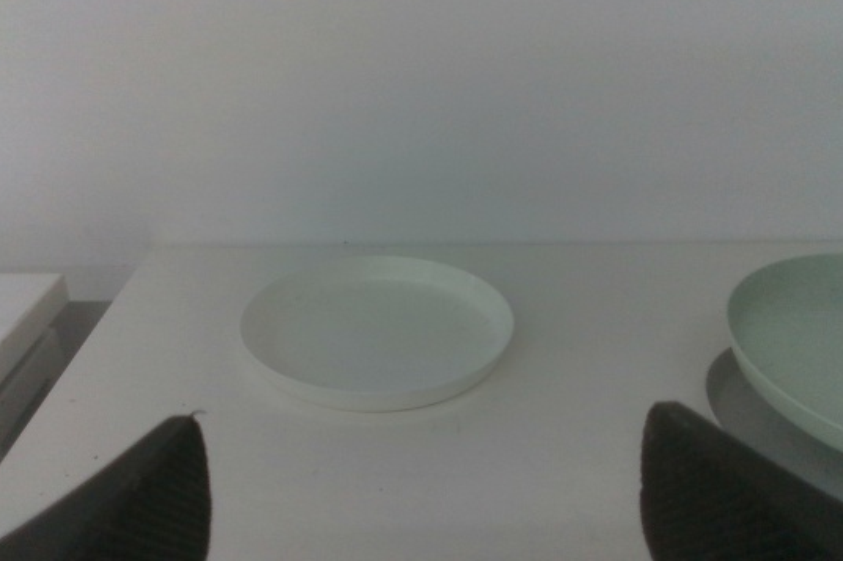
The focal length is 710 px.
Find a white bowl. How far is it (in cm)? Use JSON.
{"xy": [378, 329], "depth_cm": 50.2}
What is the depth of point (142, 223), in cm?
62.3
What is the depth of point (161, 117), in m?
0.579
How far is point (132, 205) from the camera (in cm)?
61.5
